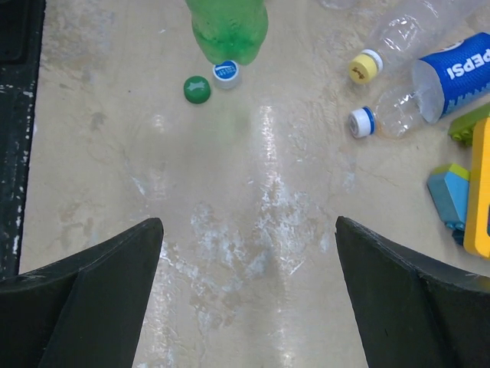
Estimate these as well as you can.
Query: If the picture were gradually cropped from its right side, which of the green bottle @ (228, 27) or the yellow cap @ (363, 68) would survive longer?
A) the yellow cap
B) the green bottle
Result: B
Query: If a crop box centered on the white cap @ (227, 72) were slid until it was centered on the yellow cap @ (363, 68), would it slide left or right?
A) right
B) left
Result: A
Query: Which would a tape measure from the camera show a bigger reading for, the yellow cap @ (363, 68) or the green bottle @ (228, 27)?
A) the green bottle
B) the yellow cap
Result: B
